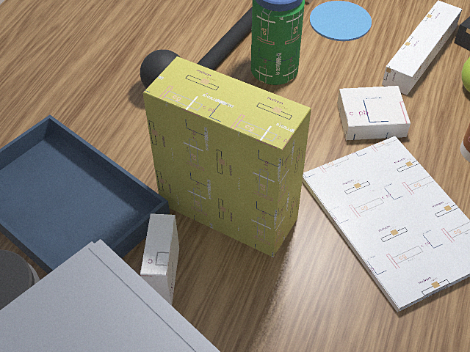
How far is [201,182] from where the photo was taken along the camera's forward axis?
0.74 metres

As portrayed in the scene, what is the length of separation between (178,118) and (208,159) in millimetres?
57

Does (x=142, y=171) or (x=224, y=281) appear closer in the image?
(x=224, y=281)

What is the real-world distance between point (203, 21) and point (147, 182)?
0.34 m

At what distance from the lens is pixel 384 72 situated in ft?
3.21

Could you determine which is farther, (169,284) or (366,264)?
(366,264)

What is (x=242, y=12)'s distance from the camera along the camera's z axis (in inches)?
42.17

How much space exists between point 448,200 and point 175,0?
562 mm

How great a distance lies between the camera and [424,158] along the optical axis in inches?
34.33

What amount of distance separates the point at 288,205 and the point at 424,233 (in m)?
0.18

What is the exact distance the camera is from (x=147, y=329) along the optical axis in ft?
1.57

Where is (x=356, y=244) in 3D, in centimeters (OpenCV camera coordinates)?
(14.4, 8.2, 77.4)

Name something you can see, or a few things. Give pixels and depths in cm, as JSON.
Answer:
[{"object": "book", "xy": [395, 221], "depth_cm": 79.5}, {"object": "tray", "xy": [69, 196], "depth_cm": 82.9}]

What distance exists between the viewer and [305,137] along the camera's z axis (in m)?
0.69

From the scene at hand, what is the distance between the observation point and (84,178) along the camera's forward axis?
0.85m

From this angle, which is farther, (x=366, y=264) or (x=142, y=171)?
(x=142, y=171)

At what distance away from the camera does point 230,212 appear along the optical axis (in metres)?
0.75

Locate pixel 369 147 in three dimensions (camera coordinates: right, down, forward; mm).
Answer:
(179, -38, 870)
